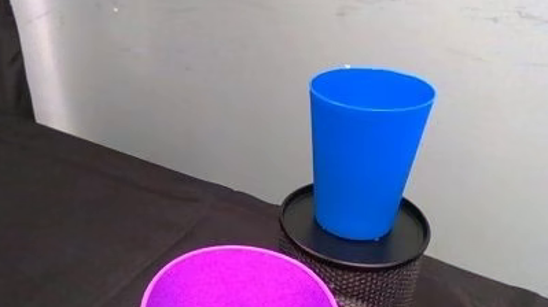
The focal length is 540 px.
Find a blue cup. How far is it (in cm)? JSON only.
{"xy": [368, 111], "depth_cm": 25.3}
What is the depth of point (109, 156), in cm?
58.4
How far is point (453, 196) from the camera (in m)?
0.707
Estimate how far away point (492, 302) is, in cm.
38.4
